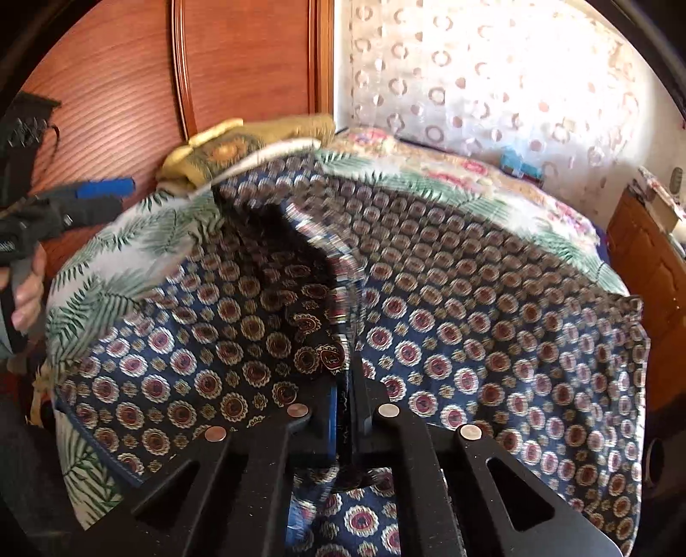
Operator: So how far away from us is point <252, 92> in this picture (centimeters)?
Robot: 73.0 cm
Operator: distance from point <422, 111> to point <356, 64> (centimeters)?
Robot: 61.6 cm
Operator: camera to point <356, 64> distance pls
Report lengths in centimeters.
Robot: 142.5 cm
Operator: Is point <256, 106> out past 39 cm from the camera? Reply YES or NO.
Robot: YES
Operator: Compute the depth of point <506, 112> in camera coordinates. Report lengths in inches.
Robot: 45.6 in
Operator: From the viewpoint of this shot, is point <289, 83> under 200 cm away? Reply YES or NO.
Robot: YES
